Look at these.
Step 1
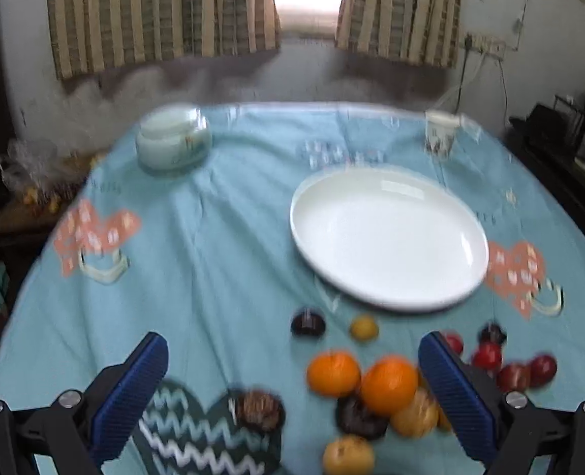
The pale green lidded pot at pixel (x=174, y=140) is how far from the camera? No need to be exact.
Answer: 45 cm
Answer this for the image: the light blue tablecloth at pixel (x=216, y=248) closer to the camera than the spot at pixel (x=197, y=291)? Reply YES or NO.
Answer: NO
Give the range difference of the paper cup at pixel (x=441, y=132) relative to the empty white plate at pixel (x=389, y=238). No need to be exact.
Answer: 13 cm
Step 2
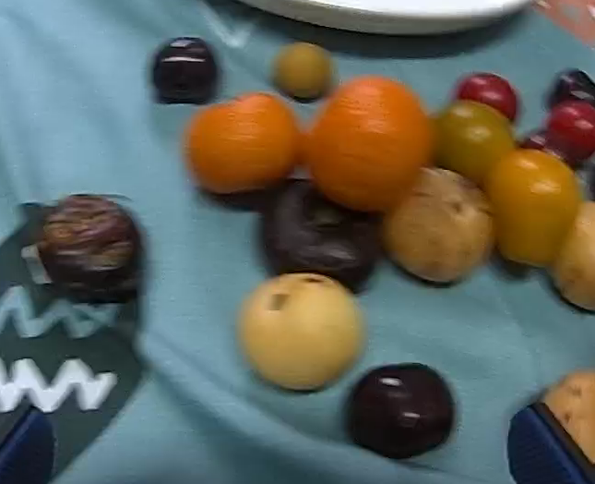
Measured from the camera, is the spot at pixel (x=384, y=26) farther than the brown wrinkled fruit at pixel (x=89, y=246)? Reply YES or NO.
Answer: YES
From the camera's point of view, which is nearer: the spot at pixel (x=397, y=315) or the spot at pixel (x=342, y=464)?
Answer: the spot at pixel (x=342, y=464)
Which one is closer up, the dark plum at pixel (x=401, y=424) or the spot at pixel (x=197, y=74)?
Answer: the dark plum at pixel (x=401, y=424)
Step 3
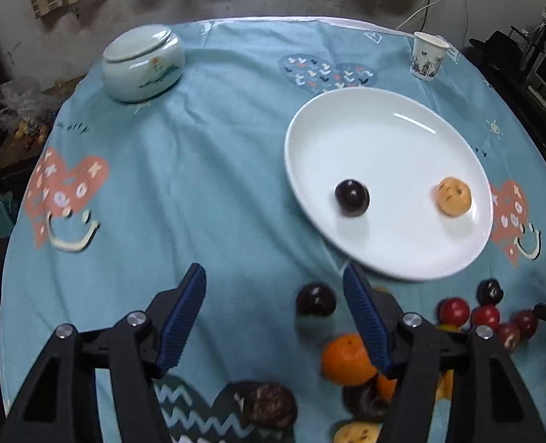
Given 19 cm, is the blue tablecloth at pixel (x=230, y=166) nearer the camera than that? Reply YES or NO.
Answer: NO
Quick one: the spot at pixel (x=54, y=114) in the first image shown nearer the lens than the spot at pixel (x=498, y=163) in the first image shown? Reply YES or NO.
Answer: NO
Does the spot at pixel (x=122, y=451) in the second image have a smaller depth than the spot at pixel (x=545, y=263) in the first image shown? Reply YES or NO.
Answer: YES
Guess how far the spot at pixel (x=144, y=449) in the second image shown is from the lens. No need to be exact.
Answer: 17 cm
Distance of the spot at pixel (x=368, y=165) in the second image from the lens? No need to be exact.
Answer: 18 cm
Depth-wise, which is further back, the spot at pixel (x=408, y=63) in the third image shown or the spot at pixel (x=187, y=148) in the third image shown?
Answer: the spot at pixel (x=408, y=63) in the third image shown
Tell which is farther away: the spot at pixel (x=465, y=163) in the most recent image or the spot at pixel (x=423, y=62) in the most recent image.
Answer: the spot at pixel (x=423, y=62) in the most recent image
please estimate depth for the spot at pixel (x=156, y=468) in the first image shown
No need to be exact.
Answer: 18 cm
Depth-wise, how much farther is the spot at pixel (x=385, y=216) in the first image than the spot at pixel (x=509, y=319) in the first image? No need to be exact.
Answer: 12 cm
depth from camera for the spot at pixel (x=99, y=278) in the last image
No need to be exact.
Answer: 21 cm
